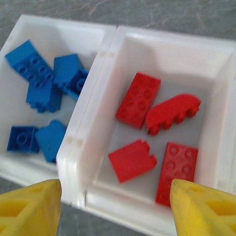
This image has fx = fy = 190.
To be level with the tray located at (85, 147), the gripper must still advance 0.064m.
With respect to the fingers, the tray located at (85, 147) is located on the left.
